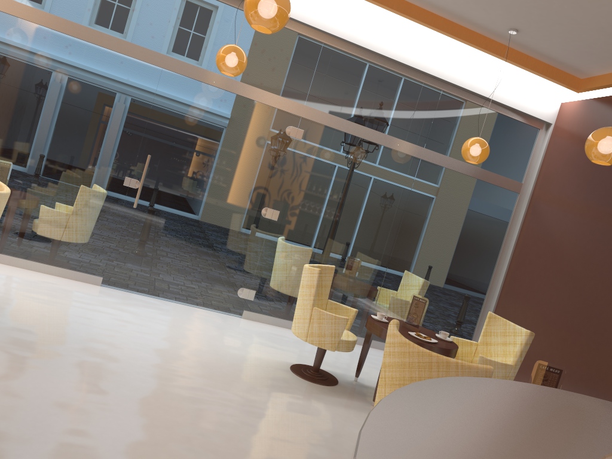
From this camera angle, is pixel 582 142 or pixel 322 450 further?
pixel 582 142

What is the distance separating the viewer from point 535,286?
658cm

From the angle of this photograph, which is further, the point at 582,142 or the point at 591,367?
the point at 582,142

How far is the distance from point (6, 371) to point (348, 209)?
418 centimetres

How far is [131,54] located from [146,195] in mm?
1522

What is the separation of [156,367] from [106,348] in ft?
1.47

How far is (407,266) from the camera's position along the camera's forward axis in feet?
22.5

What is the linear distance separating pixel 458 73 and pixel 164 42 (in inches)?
139

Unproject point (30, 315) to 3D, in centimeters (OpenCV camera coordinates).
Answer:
(-227, 71, 437)

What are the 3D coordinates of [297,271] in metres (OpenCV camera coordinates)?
(-0.10, 0.51, 6.47)

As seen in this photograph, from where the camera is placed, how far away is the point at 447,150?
22.3 feet

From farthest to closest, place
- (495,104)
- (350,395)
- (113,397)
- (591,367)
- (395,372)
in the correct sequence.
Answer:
(495,104)
(591,367)
(350,395)
(113,397)
(395,372)

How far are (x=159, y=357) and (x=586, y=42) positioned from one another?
5.26 meters

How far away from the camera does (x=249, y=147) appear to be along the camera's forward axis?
614 cm

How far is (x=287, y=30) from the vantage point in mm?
6079

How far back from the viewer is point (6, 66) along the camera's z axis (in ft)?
17.7

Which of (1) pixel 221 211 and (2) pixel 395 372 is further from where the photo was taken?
(1) pixel 221 211

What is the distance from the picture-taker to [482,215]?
23.1 feet

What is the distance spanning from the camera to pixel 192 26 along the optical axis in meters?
5.81

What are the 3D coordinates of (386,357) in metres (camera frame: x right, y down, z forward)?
(0.46, 0.73, 3.02)

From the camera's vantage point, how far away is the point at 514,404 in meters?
1.73

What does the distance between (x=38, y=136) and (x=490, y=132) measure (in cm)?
539

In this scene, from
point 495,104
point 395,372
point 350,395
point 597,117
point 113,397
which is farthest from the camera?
point 495,104
